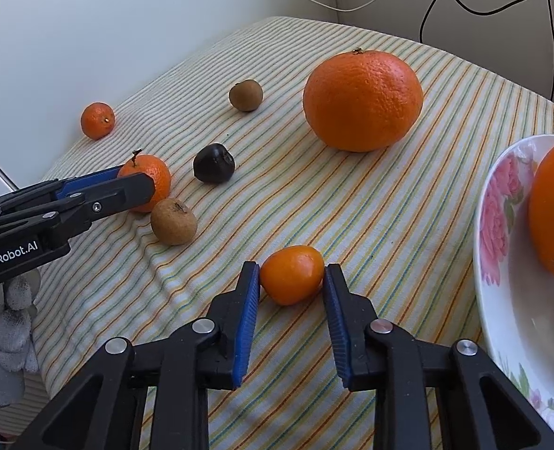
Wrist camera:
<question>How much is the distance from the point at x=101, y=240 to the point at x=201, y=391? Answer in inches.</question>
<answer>6.0 inches.</answer>
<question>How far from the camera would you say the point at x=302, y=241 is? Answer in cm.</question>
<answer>14.3 centimetres.</answer>
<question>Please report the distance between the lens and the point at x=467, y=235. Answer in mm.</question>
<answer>125 millimetres.</answer>
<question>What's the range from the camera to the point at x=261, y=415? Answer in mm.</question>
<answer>100 millimetres.</answer>
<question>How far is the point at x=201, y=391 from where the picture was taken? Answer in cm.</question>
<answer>6.1 centimetres.</answer>
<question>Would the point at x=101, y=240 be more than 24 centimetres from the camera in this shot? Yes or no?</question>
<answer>No.</answer>
